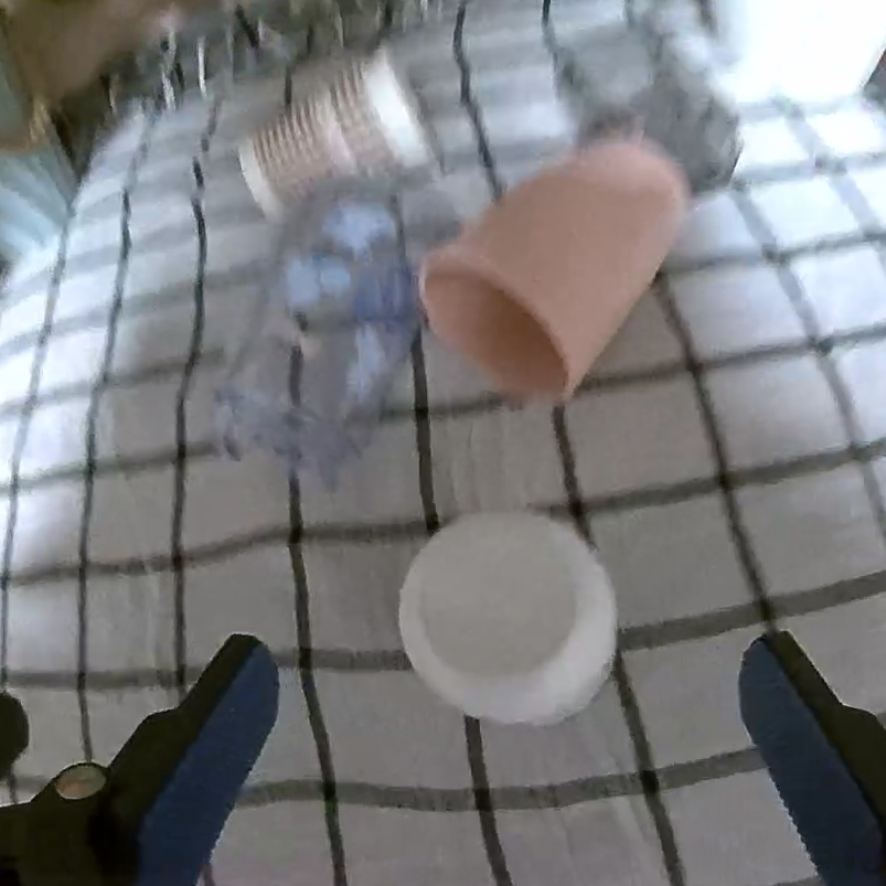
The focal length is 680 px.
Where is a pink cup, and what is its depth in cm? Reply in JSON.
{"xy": [554, 263], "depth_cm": 23.1}
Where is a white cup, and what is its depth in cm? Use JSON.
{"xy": [506, 618], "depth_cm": 18.3}
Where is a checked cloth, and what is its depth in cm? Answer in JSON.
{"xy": [829, 472], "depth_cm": 25.0}
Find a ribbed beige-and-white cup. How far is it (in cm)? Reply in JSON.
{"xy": [333, 137], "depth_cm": 30.4}
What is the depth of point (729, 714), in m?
0.22
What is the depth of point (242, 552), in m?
0.27
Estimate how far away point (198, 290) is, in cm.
34.4
